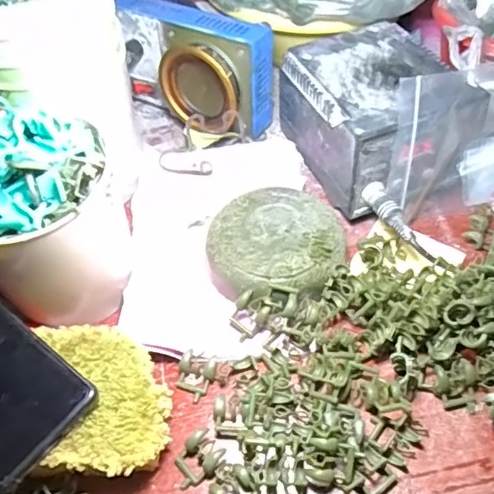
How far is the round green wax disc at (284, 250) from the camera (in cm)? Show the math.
Endpoints: (205, 243), (346, 243)
Physical size: about 10.7 cm
Apparent size = 346 - 205 = 141 px
Focal length: about 550 px
Depth = focal length * physical size / apparent size = 550 * 10.7 / 141 = 41.7 cm
